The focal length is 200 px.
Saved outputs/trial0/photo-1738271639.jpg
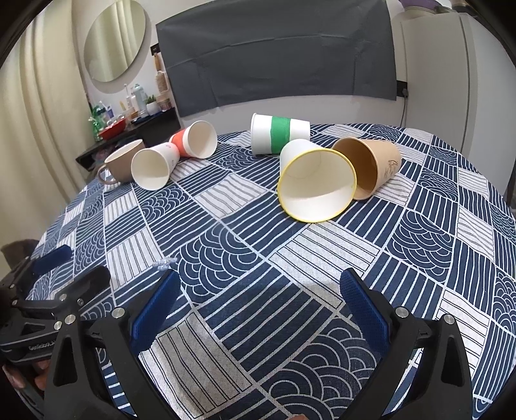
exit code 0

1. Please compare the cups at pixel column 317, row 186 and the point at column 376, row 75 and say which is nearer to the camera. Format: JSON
{"estimate": "cups at pixel column 317, row 186"}
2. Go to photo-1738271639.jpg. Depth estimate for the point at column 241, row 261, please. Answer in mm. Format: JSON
{"estimate_mm": 173}
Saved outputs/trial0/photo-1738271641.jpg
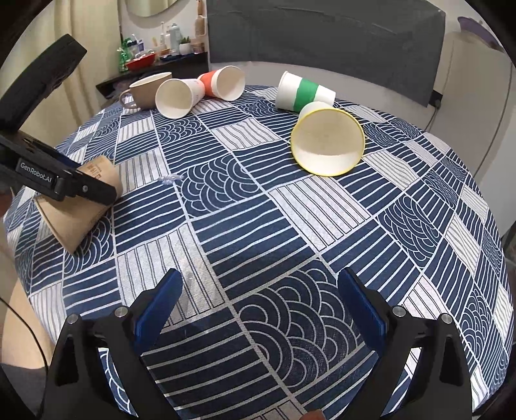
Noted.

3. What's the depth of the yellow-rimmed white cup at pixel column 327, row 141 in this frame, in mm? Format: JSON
{"estimate_mm": 200}
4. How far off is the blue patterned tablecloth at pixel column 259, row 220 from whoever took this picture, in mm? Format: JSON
{"estimate_mm": 164}
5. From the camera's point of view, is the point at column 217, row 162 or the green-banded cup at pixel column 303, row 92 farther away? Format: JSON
{"estimate": "green-banded cup at pixel column 303, row 92"}
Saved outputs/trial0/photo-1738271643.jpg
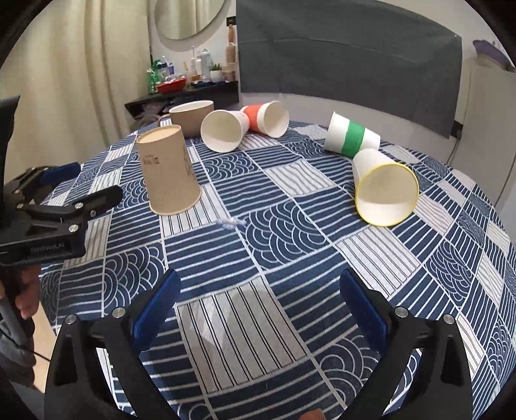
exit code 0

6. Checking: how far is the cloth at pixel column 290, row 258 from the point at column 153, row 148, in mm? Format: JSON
{"estimate_mm": 166}
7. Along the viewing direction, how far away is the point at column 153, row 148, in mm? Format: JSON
{"estimate_mm": 167}
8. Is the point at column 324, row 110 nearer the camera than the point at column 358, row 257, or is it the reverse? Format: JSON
{"estimate": "point at column 358, row 257"}
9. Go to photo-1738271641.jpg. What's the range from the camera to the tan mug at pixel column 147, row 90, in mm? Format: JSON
{"estimate_mm": 301}
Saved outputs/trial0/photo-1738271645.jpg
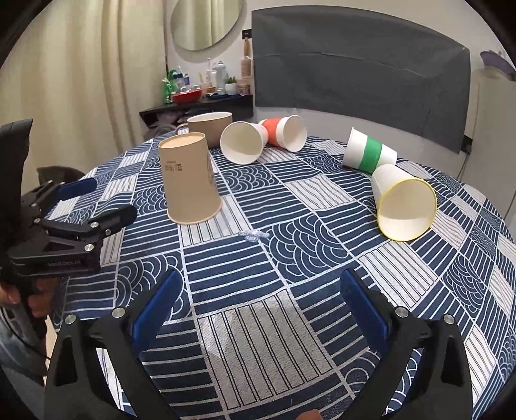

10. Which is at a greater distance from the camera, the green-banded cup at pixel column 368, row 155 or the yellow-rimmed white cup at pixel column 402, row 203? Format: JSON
{"estimate": "green-banded cup"}
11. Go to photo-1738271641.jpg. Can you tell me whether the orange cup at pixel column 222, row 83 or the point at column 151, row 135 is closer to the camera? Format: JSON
{"estimate": "point at column 151, row 135"}
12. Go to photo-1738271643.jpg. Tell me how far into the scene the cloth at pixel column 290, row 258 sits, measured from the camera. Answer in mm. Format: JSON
{"estimate_mm": 169}
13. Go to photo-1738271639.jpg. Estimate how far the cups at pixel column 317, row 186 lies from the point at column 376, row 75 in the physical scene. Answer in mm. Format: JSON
{"estimate_mm": 922}
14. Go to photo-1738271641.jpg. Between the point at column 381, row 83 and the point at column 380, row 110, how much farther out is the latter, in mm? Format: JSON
{"estimate_mm": 104}
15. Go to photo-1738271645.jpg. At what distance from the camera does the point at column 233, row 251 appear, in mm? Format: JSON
{"estimate_mm": 182}
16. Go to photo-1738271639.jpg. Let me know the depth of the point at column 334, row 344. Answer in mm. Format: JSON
{"estimate_mm": 105}
